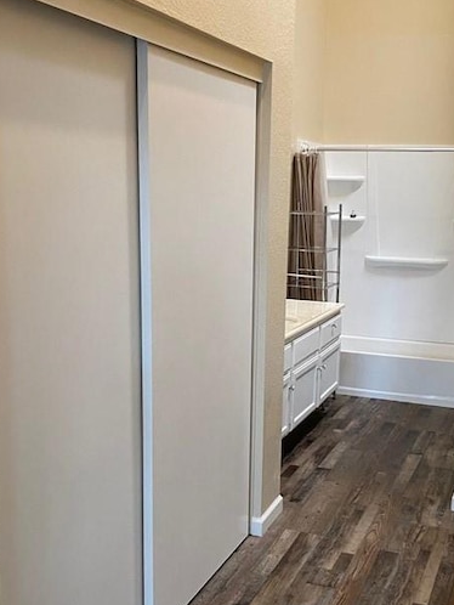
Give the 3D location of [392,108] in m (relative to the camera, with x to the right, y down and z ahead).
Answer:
(1.25, -1.45, 5.88)

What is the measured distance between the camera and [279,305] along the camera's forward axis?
3.31 metres

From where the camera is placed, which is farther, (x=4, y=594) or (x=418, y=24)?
(x=418, y=24)

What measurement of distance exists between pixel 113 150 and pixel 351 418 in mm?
3374

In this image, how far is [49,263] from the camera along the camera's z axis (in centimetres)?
195

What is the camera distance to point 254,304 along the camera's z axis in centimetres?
314

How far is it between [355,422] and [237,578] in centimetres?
227

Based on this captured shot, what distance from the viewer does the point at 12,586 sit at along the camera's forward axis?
1.86 metres

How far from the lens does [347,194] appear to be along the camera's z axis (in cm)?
603

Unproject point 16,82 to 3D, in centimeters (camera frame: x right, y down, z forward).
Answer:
(-47, -49, 182)

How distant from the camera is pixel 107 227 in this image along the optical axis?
2190 mm

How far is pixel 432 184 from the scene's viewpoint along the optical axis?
5.74 m

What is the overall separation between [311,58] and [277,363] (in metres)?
3.12

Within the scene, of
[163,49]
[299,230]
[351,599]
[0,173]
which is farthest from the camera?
[299,230]

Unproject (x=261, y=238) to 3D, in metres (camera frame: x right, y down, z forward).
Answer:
(0.14, -0.25, 3.11)

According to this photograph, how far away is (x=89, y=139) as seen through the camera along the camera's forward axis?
2.10m

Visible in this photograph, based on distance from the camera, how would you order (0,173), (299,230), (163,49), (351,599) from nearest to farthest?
(0,173), (163,49), (351,599), (299,230)

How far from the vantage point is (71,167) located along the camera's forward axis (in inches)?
79.6

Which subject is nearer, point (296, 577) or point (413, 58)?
point (296, 577)

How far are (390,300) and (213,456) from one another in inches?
135

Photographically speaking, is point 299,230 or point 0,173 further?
point 299,230

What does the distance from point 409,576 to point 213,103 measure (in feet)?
6.43

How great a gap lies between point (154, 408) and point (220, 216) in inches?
30.0
